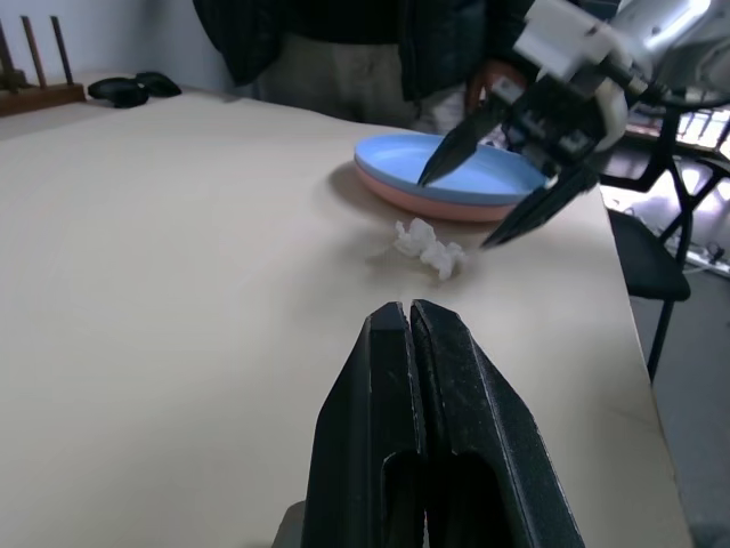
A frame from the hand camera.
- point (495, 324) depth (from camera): 11 inches
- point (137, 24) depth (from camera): 33 inches
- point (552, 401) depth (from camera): 9 inches
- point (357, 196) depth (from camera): 16 inches
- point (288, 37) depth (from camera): 31 inches
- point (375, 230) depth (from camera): 14 inches
